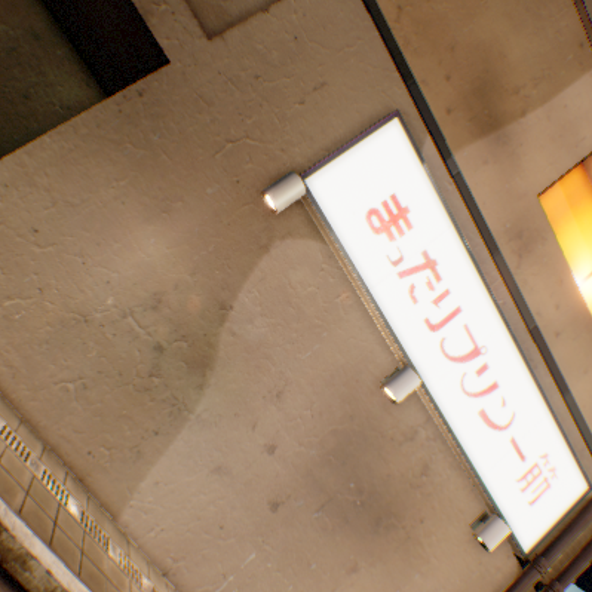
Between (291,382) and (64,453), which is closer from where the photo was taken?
(64,453)

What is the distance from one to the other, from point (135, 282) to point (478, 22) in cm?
540

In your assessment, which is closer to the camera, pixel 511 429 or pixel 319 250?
pixel 319 250

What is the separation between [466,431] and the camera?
249 inches

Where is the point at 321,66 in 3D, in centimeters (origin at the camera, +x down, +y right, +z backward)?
(-265, 28, -549)

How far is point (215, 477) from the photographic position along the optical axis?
5.40 meters

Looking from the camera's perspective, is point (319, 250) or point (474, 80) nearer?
point (319, 250)

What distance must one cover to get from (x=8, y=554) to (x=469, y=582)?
6.23 meters

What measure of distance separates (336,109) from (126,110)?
2351 mm

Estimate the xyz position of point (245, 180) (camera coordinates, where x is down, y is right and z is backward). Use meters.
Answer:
(-1.29, -0.57, -5.27)

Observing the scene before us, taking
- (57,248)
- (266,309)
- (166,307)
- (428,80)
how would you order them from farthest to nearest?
(428,80), (266,309), (166,307), (57,248)

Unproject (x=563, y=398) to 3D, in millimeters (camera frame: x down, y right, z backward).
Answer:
(1526, 3985, -7235)

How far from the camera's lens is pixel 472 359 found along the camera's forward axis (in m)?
6.28

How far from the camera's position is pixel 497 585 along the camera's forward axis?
7.05 meters

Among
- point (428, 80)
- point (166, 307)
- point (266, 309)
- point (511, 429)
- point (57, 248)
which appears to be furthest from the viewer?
point (511, 429)

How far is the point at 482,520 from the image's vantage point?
6763 mm

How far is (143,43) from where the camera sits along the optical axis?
5.24m

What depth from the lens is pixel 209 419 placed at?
532 centimetres

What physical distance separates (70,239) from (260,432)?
117 inches

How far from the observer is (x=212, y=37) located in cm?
530

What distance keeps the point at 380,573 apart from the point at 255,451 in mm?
2547

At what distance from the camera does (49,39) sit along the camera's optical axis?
8.34m

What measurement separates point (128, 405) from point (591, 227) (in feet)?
25.0
